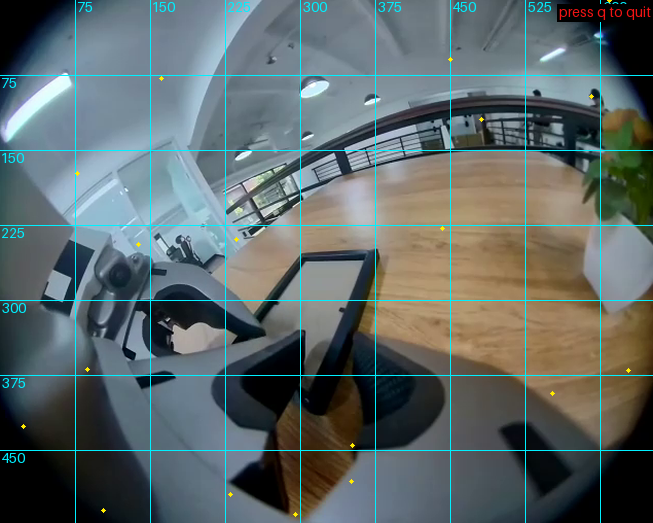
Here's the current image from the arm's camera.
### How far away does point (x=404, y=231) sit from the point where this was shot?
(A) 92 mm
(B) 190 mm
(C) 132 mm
B

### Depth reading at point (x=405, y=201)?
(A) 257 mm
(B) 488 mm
A

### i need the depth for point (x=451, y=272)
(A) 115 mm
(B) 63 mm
A

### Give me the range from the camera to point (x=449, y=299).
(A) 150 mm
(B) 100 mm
B

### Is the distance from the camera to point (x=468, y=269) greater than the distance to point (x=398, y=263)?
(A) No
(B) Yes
A

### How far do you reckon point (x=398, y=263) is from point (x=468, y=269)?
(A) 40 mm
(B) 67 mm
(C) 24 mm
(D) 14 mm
B

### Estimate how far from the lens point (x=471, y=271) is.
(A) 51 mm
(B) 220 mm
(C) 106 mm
C

